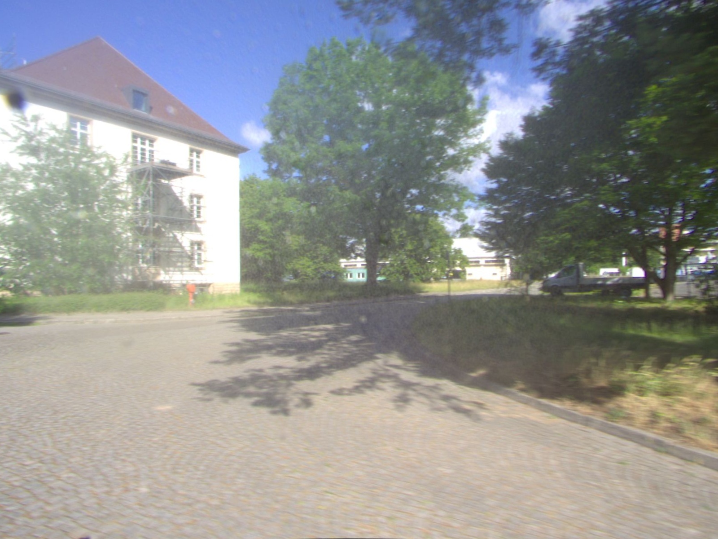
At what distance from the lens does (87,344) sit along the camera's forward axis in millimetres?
9848

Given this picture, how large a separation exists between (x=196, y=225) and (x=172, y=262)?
3502 mm

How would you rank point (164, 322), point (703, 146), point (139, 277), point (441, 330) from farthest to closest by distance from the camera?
1. point (139, 277)
2. point (164, 322)
3. point (441, 330)
4. point (703, 146)

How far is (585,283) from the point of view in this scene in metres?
30.9

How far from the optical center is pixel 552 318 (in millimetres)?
11812

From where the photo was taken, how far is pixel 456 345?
8.81 metres

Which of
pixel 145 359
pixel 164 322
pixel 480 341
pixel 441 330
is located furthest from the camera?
pixel 164 322

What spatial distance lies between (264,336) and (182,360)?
339cm

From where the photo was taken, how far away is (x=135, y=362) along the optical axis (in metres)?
7.78

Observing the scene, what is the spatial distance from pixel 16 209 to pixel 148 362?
63.9ft

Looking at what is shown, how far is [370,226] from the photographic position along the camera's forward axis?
3159 centimetres

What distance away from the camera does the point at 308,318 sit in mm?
16031

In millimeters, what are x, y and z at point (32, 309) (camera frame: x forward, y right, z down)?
(18148, -13733, 1617)

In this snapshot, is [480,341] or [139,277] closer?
[480,341]

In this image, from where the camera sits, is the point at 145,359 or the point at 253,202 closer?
the point at 145,359

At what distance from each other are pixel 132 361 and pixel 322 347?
149 inches

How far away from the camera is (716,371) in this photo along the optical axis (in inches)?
199

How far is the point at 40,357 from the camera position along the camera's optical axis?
8.20 meters

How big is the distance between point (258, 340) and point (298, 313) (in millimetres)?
7010

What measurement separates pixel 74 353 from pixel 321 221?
1917 cm

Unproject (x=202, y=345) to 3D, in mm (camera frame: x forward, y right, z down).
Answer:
(9687, -3475, 1625)

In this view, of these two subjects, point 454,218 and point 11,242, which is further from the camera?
point 454,218

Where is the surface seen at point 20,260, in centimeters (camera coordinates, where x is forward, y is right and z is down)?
(1995, -1559, -42)
